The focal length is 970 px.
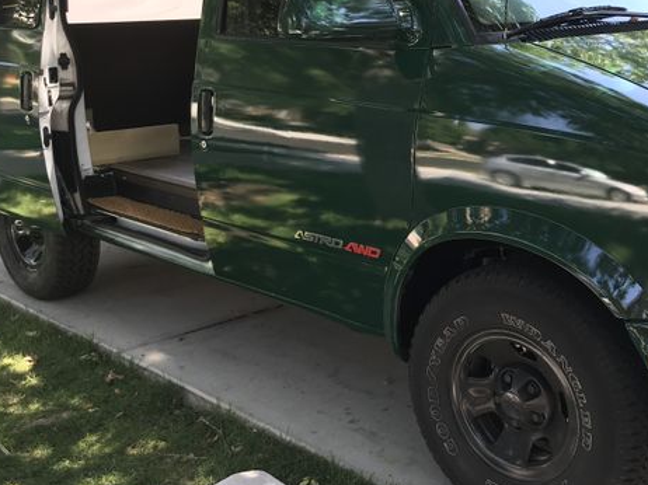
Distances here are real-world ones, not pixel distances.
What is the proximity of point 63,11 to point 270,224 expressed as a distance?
6.10ft

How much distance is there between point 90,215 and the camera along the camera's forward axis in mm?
5031

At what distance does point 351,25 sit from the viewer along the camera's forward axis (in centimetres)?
311

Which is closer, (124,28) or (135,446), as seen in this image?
(135,446)

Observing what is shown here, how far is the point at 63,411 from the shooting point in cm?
432

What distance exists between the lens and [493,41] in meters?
3.05

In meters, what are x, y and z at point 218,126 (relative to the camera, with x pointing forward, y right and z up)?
(3.89, -0.42, 0.46)

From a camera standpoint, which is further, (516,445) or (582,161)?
(516,445)

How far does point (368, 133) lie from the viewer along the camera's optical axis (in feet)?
10.9

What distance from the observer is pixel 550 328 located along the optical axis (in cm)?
291

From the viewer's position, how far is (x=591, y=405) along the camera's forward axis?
9.43 ft

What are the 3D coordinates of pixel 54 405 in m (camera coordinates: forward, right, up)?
(4.37, -1.17, -0.71)

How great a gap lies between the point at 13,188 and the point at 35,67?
71 centimetres

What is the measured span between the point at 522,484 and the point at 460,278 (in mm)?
708

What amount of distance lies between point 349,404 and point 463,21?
1855mm

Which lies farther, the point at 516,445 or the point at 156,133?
the point at 156,133

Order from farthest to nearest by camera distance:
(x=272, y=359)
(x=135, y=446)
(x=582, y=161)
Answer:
(x=272, y=359) → (x=135, y=446) → (x=582, y=161)

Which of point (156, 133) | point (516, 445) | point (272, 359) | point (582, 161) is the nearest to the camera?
point (582, 161)

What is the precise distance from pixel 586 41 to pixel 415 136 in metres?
0.63

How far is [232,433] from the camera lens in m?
4.01

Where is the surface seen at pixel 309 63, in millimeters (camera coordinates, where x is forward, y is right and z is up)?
(3520, -52, 646)

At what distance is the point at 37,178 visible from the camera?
16.4 feet

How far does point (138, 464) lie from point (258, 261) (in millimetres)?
906
